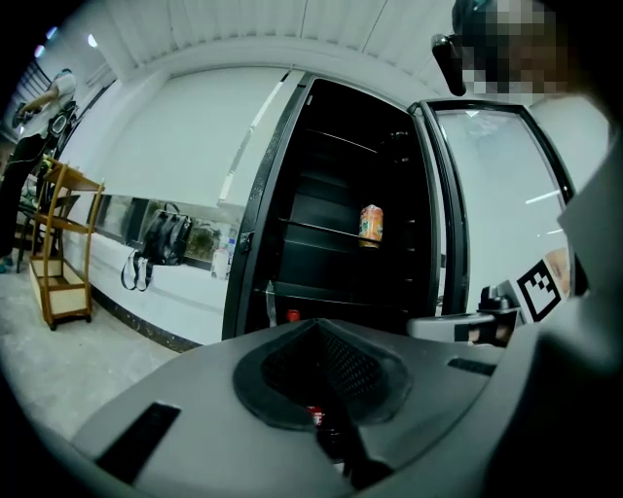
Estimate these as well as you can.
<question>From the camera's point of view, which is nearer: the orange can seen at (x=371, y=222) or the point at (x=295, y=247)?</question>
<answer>orange can seen at (x=371, y=222)</answer>
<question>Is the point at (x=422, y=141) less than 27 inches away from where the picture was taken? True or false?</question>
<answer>true</answer>
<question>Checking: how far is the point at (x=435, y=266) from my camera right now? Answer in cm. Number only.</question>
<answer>24.4</answer>
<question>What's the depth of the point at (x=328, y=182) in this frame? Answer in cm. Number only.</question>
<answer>51.9</answer>
